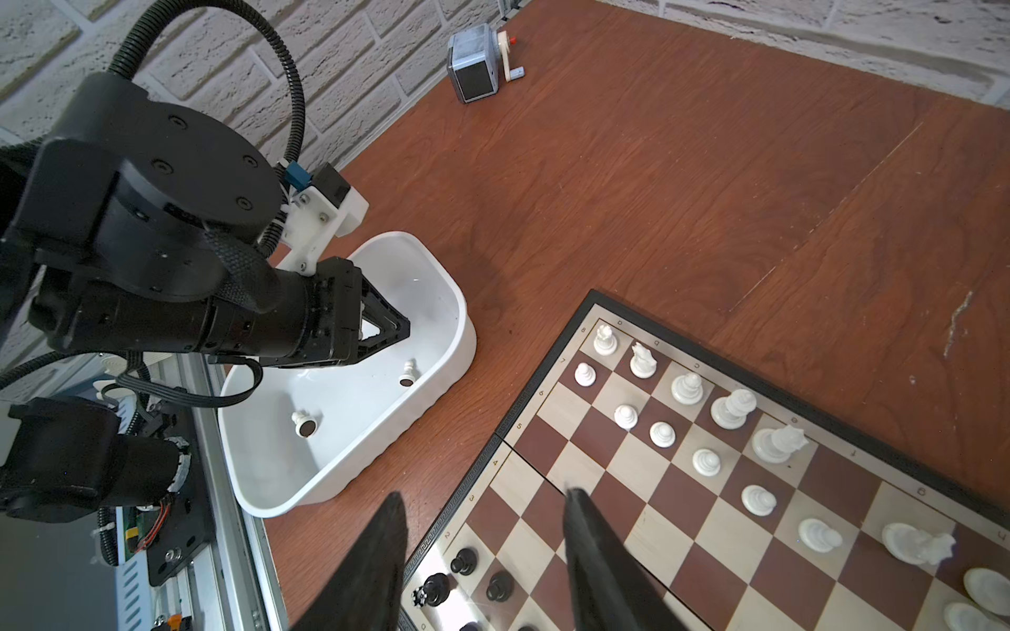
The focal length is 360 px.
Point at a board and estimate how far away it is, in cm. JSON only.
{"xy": [731, 568], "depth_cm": 21.5}
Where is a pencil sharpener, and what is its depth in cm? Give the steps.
Position in the image: (471, 60)
Edge pixels: (447, 72), (497, 56)
Size in pixels = √((497 - 447)² + (72 - 56)²) = 52 px
True size ≈ 7.1 cm
Depth = focal length · true size / size in pixels = 360 · 7.1 / 52 = 49.2 cm
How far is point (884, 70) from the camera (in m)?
0.335
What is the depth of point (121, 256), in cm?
13.6
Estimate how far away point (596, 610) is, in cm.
7.4
